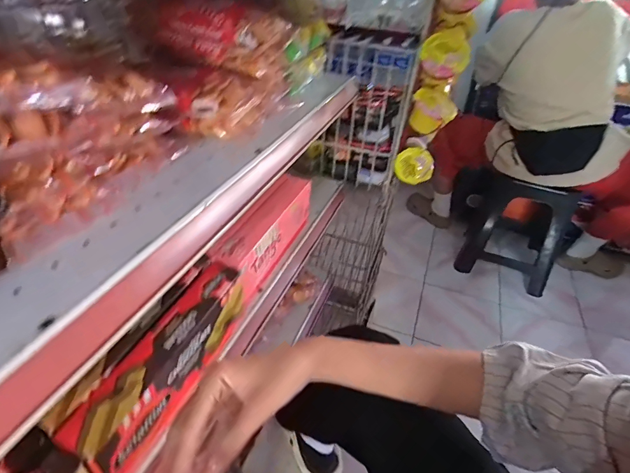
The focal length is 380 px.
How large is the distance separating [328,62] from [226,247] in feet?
1.285

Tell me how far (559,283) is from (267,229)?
59.04 inches

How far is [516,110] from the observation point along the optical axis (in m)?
1.268

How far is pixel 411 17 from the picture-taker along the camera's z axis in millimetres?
588

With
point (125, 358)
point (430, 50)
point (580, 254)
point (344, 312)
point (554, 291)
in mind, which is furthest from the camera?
point (580, 254)

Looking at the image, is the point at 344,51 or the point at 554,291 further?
the point at 554,291

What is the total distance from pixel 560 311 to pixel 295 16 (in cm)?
134.2

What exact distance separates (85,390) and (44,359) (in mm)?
103

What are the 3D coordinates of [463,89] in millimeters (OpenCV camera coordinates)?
(672, -665, 1714)

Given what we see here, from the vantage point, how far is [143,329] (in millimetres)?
351

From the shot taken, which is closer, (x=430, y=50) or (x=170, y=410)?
(x=170, y=410)

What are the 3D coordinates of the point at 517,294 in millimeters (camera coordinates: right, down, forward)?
(776, 221, 1450)

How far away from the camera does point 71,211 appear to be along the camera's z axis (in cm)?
27.0

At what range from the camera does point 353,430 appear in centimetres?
48.2

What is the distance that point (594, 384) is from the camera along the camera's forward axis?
28.0cm

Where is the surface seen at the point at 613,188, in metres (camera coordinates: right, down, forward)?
(1.019, -0.164, 1.291)

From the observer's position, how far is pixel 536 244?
1621mm

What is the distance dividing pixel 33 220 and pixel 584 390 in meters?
0.411

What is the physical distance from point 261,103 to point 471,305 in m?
1.332

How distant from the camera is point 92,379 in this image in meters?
0.310

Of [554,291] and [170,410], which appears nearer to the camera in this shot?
[170,410]

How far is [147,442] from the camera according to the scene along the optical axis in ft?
1.083

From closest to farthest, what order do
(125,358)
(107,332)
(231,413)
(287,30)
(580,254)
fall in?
(107,332)
(231,413)
(125,358)
(287,30)
(580,254)
